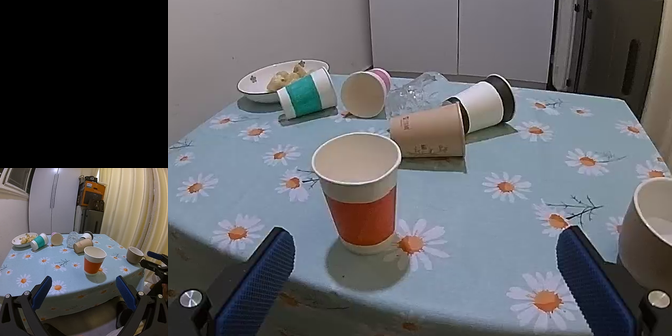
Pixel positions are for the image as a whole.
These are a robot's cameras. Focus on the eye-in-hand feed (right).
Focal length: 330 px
the teal-banded cup at (308, 99) est. width (m): 0.06
range the pink cup at (366, 92) to the orange-banded paper cup at (359, 193) (m): 0.30
the orange-banded paper cup at (359, 193) vs the teal-banded cup at (308, 99) nearer: orange-banded paper cup
